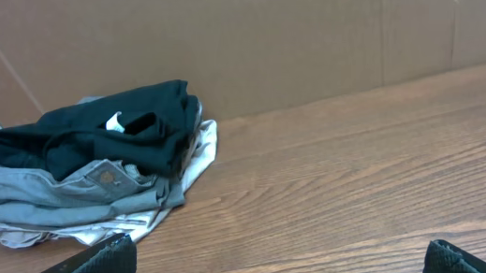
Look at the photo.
How much more must the gripper move forward for its fingers to be level with the black garment at 57,144?
(1) 27 centimetres
(2) 58 centimetres
1
How far should the end effector advance along its axis to be level with the cloth at 17,236?
(1) 21 centimetres
(2) 39 centimetres
1
How far must I translate sideways so my jaws align with the black garment at 57,144?
(1) 28 centimetres to the left
(2) 28 centimetres to the right
1
Sideways distance, fingertips to the cloth at 17,236?
(1) 32 centimetres to the left
(2) 32 centimetres to the right
1
